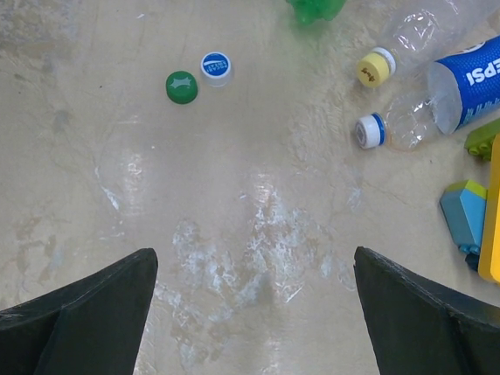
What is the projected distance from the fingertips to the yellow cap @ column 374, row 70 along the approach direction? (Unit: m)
around 0.219 metres

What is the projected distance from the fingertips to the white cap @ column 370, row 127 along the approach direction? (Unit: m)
around 0.181 metres

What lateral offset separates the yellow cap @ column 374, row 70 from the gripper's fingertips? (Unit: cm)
right 10.8 centimetres

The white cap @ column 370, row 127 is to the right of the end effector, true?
yep

